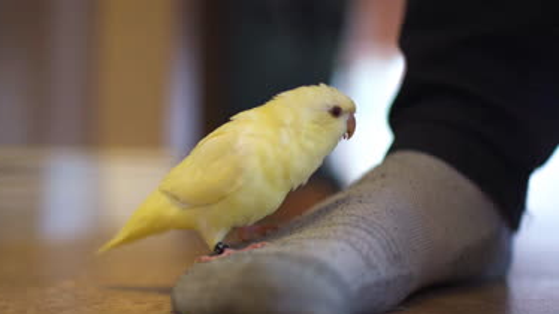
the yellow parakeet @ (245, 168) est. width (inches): 2.2
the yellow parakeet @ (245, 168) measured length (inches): 6.4
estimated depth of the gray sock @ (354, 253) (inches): 19.4
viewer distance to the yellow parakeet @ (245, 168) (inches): 20.2
